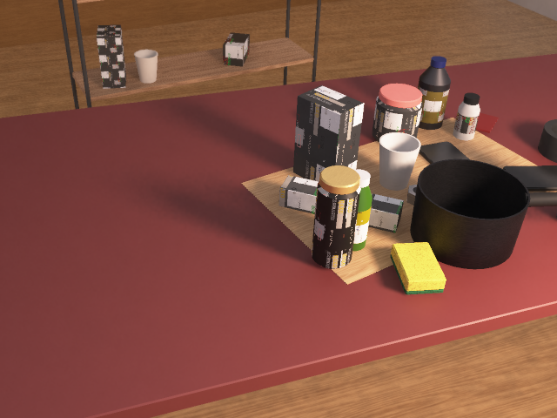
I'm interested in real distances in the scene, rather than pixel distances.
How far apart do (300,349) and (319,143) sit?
403 millimetres

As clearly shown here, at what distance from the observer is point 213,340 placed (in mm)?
869

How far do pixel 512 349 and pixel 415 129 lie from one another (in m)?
1.04

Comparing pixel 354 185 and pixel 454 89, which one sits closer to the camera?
pixel 354 185

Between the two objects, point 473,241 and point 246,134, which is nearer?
point 473,241

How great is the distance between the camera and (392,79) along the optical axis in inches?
61.71

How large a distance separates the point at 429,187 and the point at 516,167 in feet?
0.81

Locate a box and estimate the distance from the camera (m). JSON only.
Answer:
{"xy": [325, 131], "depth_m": 1.110}

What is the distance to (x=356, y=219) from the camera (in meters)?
0.96

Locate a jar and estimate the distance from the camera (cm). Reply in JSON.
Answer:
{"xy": [397, 111], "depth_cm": 125.2}

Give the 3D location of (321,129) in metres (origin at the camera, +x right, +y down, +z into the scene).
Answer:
(0.073, -0.135, 1.115)

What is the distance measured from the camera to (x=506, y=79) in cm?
159.1

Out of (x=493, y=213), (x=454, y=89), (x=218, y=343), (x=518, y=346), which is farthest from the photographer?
(x=518, y=346)

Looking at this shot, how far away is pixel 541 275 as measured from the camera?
39.41 inches

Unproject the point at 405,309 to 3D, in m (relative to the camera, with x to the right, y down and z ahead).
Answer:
(0.179, 0.142, 0.930)

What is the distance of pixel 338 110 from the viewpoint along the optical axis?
108.3cm

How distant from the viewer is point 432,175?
108.3 cm

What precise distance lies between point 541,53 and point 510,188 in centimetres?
332.6

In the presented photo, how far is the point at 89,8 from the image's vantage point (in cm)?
390.0
